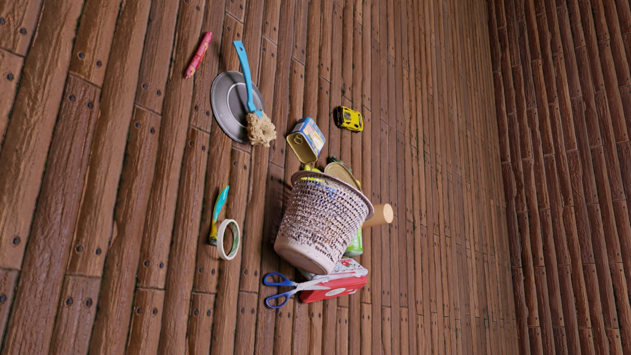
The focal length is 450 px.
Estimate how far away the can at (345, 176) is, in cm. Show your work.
Endpoints: (324, 167), (361, 187)
Real size: about 11.9 cm
Size in pixels = sqrt((361 - 324)^2 + (187 - 167)^2) = 42 px
Depth = focal length * real size / size in pixels = 450 * 11.9 / 42 = 127.5 cm
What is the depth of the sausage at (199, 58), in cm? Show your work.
Endpoints: (210, 31), (185, 78)
Real size: about 11.8 cm
Size in pixels = sqrt((210 - 185)^2 + (78 - 31)^2) = 53 px
Depth = focal length * real size / size in pixels = 450 * 11.8 / 53 = 100.2 cm
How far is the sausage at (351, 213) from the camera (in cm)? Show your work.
Endpoints: (351, 198), (351, 227)
Real size: about 7.9 cm
Size in pixels = 227 - 198 = 29 px
Depth = focal length * real size / size in pixels = 450 * 7.9 / 29 = 122.6 cm
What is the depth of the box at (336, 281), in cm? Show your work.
Endpoints: (299, 294), (368, 280)
Real size: about 18.6 cm
Size in pixels = sqrt((368 - 299)^2 + (294 - 280)^2) = 70 px
Depth = focal length * real size / size in pixels = 450 * 18.6 / 70 = 119.6 cm
